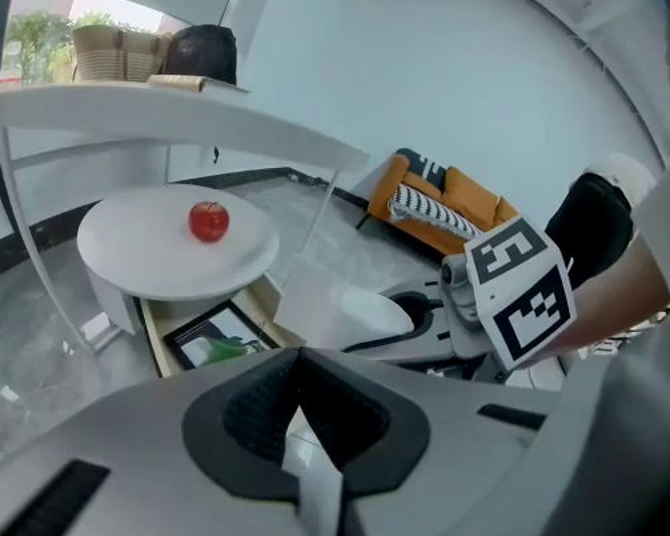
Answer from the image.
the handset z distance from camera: Not in view
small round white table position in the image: (137, 258)
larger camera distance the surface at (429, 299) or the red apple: The red apple
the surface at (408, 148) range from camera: 1.60 meters
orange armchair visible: Y
